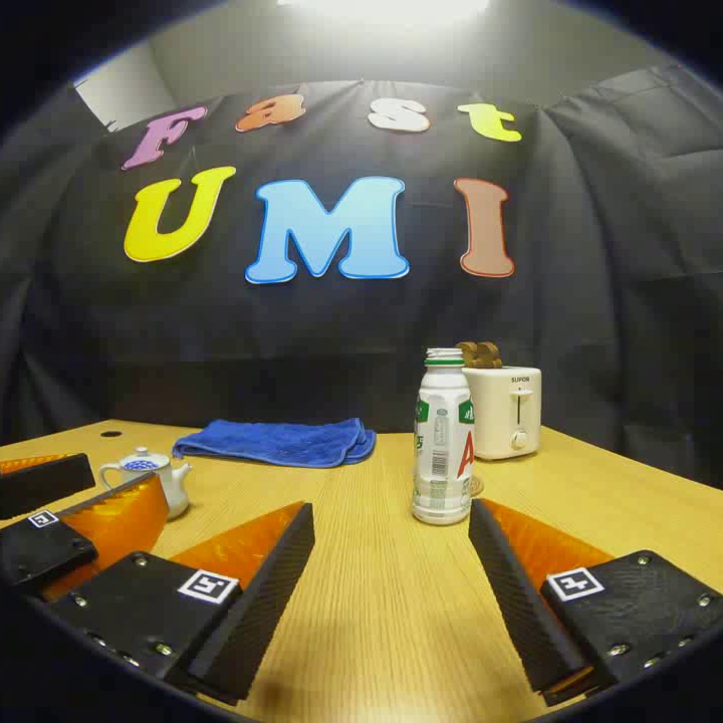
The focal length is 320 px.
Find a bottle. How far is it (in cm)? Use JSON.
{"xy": [443, 437], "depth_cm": 29.8}
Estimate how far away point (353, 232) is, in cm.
63.4
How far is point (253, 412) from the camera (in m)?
0.649
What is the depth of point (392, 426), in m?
0.686
